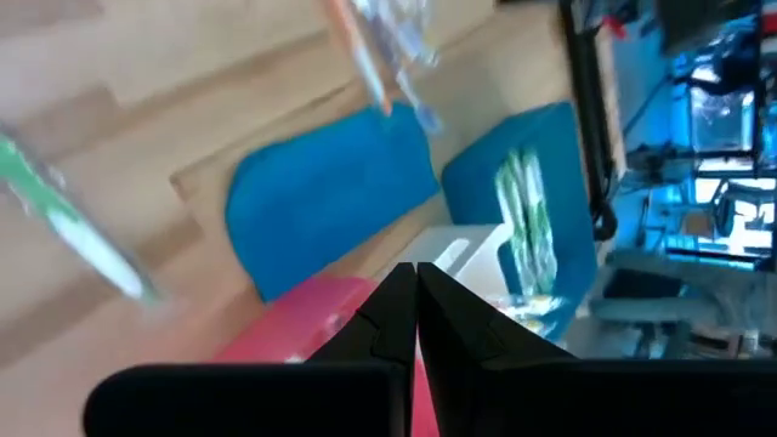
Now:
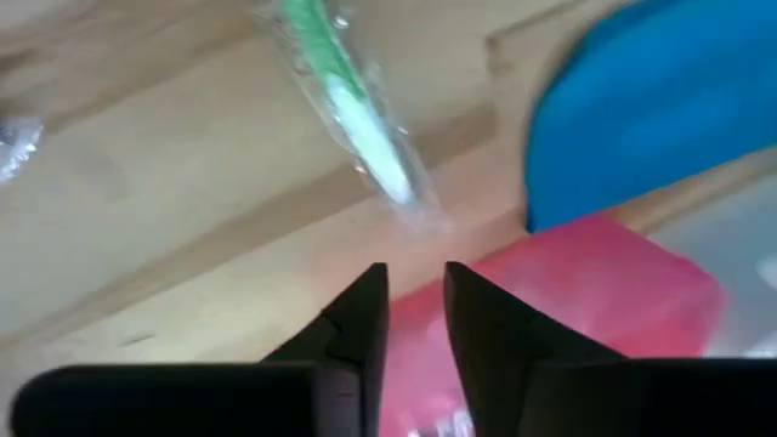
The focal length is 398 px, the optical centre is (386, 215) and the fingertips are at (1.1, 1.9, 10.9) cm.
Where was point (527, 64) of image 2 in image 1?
[205, 189]
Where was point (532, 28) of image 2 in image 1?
[200, 169]
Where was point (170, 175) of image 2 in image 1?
out of view
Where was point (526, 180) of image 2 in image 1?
[243, 263]
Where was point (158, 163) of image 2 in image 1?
out of view
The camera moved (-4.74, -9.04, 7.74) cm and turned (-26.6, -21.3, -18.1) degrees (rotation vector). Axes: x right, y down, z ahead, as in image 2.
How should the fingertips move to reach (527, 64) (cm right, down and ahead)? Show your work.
Same point in image 1: (205, 189)
Lens distortion: small
Corrected for the turn = (205, 189) rotated by (26.6, 21.3, 18.1) degrees = (397, -44)
Parallax in x = 397 − 527 = -130 px
Pixels from centre = 397 − 386 = 11 px
Depth = (focal length × move right − pixels from centre × move ahead) ÷ parallax = (398 × (-4.74) − 11 × 7.74) ÷ (-130) = (-1886.52 − 85.14) ÷ (-130) = -1971.66 ÷ (-130) = 15.2 cm
Right of the camera = (x − centre x) × depth ÷ focal length = (527 − 386) × 15.2 ÷ 398 = 5.4 cm
Down from the camera = (y − centre y) × depth ÷ focal length = (64 − 215) × 15.2 ÷ 398 = -5.8 cm
From the fingertips = (right, down, depth) − fingertips = (5.4, -5.8, 15.2) − (1.1, 1.9, 10.9) = (4.3, -7.7, 4.3) cm
Would closing now pinch that exact spot? no
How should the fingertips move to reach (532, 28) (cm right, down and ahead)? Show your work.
Same point in image 1: (200, 169)
Lens distortion: small
Corrected for the turn = (200, 169) rotated by (26.6, 21.3, 18.1) degrees = (397, -71)
Parallax in x = 397 − 532 = -135 px
Pixels from centre = 397 − 386 = 11 px
Depth = (focal length × move right − pixels from centre × move ahead) ÷ parallax = (398 × (-4.74) − 11 × 7.74) ÷ (-135) = (-1886.52 − 85.14) ÷ (-135) = -1971.66 ÷ (-135) = 14.6 cm
Right of the camera = (x − centre x) × depth ÷ focal length = (532 − 386) × 14.6 ÷ 398 = 5.4 cm
Down from the camera = (y − centre y) × depth ÷ focal length = (28 − 215) × 14.6 ÷ 398 = -6.9 cm
From the fingertips = (right, down, depth) − fingertips = (5.4, -6.9, 14.6) − (1.1, 1.9, 10.9) = (4.3, -8.8, 3.7) cm
Would closing now pinch that exact spot? no
